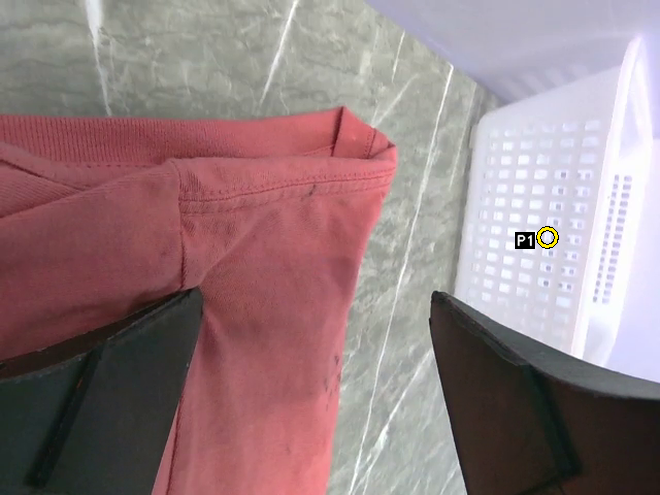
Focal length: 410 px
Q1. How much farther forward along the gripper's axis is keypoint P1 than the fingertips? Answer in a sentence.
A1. Moving straight along its axis, the tool tip reaches the level of keypoint P1 after 3.8 inches.

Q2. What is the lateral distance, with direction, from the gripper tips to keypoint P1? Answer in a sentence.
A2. I need to move sideways to line up with keypoint P1, and the move is 5.9 inches to the right.

